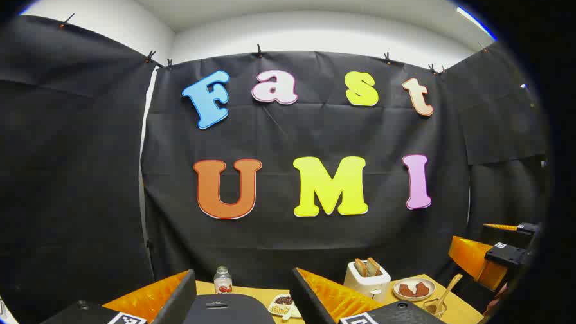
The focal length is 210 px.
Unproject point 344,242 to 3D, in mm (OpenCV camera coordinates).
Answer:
(256, 378, 800)

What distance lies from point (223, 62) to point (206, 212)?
3.019 feet

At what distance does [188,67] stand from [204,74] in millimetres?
123

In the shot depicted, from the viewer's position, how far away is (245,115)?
942 millimetres

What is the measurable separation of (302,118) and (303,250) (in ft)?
2.164

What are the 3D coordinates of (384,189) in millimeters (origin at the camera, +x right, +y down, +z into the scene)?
(454, 133, 877)

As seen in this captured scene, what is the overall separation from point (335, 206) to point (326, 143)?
31.0cm

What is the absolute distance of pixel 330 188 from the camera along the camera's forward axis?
861 mm

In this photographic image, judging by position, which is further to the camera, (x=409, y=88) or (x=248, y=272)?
(x=409, y=88)

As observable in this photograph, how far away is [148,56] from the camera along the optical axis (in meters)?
0.849

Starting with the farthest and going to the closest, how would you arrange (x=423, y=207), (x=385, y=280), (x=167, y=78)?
(x=167, y=78), (x=423, y=207), (x=385, y=280)

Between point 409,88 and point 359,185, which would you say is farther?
point 409,88

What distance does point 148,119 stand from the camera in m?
0.872

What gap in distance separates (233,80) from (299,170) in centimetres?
62.2

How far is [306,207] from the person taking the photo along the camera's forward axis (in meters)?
0.838

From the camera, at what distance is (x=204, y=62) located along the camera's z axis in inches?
38.50

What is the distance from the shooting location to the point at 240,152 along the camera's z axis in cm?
90.4

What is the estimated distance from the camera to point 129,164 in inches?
29.30

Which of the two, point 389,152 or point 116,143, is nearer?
point 116,143

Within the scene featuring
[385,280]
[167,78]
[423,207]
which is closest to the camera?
[385,280]

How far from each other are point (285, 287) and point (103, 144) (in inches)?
41.87

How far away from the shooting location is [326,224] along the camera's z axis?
82.1 centimetres

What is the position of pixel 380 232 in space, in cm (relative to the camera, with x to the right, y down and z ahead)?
(44.1, 34.4, 82.4)
